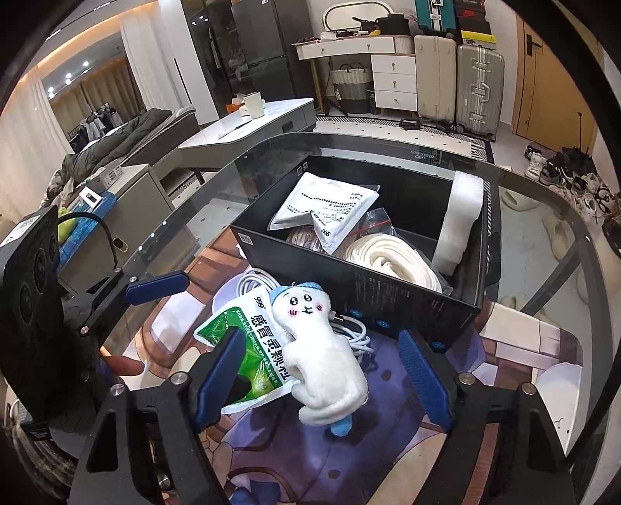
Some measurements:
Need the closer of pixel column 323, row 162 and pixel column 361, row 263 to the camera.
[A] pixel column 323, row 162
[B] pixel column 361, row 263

[B] pixel column 361, row 263

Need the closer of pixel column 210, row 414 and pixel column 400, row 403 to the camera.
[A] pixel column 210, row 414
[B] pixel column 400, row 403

[A] pixel column 210, row 414

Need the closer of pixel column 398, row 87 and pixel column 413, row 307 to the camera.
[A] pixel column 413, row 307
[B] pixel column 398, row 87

[A] pixel column 413, row 307

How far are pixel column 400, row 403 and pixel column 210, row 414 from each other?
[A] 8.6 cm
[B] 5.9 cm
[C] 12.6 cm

[C] 12.6 cm

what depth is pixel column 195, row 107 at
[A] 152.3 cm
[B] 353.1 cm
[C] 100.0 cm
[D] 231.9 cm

[D] 231.9 cm

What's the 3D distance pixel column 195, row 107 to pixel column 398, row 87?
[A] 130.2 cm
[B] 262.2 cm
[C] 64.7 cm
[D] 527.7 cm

[B] 262.2 cm

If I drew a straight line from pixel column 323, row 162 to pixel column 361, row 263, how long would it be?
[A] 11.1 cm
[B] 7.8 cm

[A] 11.1 cm

